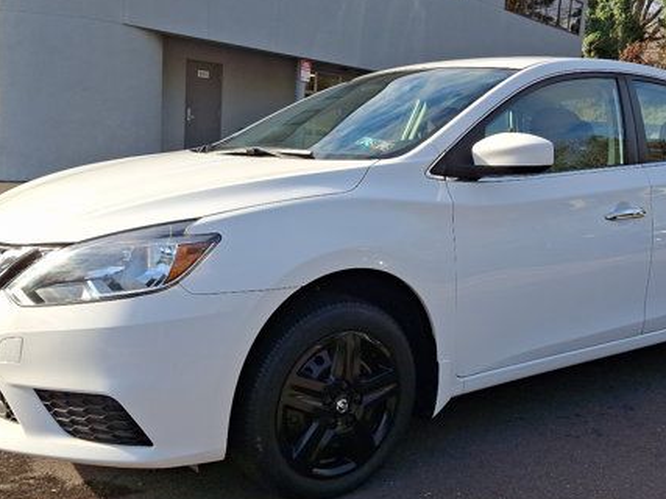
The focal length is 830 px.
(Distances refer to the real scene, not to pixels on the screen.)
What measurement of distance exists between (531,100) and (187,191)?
1700mm

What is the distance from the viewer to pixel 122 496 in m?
3.18

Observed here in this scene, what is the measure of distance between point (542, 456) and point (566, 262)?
86 centimetres

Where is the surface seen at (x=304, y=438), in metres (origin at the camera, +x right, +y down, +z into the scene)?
(-0.10, 0.69, 3.03)

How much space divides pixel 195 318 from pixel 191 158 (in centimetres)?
133

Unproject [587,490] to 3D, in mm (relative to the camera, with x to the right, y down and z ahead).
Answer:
(1022, 969, 3292)

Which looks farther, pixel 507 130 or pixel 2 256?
pixel 507 130

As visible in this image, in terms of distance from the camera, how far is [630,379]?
4706 millimetres

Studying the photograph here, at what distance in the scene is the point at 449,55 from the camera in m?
23.3

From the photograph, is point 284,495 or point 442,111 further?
point 442,111

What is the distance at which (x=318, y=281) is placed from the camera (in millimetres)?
3000

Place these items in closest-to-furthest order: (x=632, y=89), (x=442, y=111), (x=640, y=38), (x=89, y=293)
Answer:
(x=89, y=293) → (x=442, y=111) → (x=632, y=89) → (x=640, y=38)

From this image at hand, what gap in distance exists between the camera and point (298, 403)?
2974 mm

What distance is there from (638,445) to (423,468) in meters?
1.07

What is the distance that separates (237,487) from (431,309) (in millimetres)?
1028

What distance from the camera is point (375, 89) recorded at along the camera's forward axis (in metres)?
4.15

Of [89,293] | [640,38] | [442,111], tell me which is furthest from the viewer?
[640,38]

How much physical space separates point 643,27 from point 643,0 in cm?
223

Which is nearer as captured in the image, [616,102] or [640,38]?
[616,102]

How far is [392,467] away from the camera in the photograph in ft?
11.3

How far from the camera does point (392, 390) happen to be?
321cm

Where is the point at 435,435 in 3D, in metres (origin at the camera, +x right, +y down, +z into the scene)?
(0.48, 0.86, 3.81)

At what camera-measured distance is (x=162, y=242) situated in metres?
2.72
